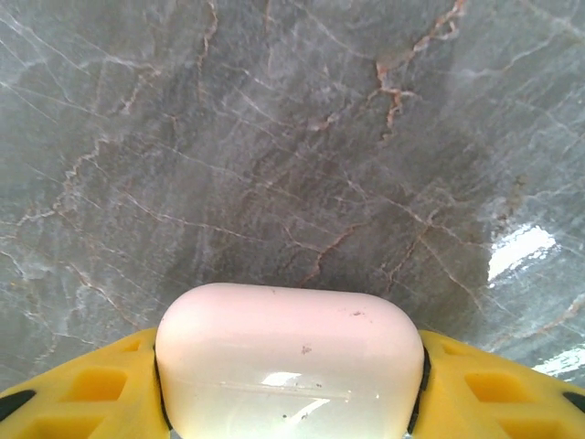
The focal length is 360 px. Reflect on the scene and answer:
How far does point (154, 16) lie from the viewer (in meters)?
0.08

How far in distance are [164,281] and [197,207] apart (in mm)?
29

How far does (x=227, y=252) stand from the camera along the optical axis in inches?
3.96

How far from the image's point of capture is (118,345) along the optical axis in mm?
81

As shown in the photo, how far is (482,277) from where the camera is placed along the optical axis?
88 mm

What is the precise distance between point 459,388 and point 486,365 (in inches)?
0.49

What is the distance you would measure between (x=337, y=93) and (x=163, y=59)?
42 millimetres

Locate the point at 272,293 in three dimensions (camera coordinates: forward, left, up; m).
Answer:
(0.077, 0.005, -0.016)

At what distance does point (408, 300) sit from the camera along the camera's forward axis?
0.310 ft

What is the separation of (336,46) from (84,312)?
0.12 meters

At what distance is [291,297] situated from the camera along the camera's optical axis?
76 mm

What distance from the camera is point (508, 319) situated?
0.09 meters

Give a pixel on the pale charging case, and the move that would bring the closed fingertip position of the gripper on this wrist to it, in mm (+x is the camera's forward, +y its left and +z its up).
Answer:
[287, 361], offset (-25, 2, 7)

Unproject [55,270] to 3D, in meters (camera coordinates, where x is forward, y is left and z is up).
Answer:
(0.118, 0.080, -0.018)

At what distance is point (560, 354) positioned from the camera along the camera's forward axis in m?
0.09

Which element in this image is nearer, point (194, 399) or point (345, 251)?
point (194, 399)
